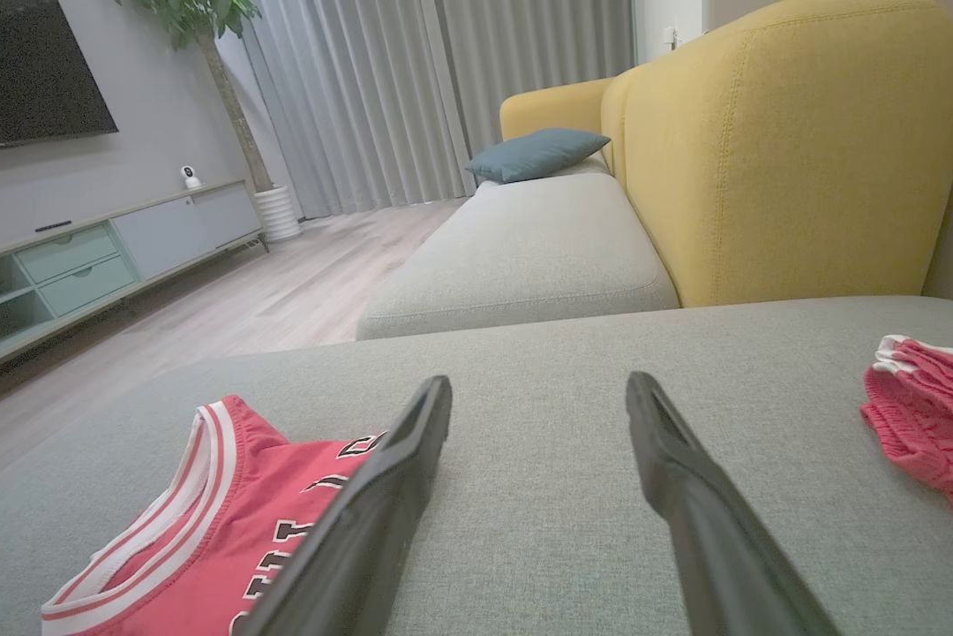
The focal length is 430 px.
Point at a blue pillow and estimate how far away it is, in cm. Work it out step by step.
Pixel: (521, 160)
Edges: (474, 174), (600, 135)
Apparent size = √((600 − 474)² + (174 − 135)²) = 132 px
Real size ≈ 54.6 cm
Depth = focal length × real size / apparent size = 430 × 54.6 / 132 = 177.9 cm
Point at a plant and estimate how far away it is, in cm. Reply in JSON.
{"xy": [204, 27], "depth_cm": 268.4}
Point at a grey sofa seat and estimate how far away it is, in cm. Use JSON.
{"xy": [542, 553], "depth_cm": 25.2}
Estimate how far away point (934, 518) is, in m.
0.231
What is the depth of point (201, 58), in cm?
287.4
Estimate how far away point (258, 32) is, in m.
3.281
